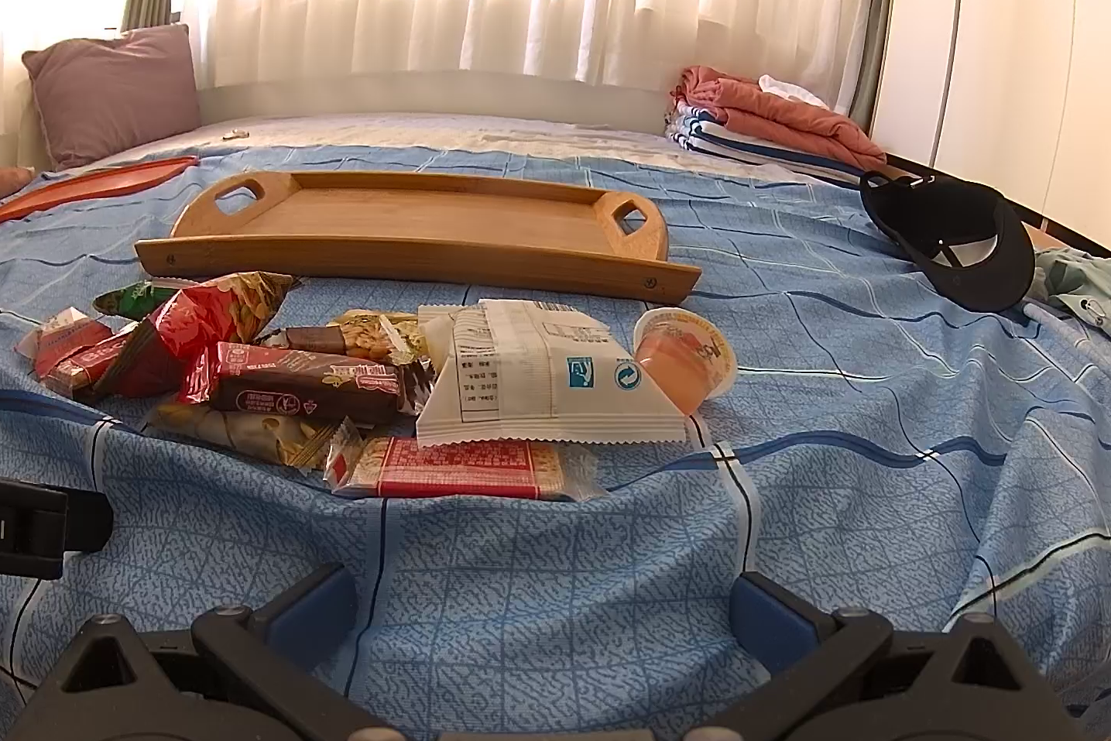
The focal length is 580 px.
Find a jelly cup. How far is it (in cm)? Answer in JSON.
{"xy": [682, 355], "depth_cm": 22.0}
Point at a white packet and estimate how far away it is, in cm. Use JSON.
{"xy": [546, 378], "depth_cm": 19.4}
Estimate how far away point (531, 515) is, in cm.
15.8
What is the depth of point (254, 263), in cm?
32.1
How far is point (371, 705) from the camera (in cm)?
11.5
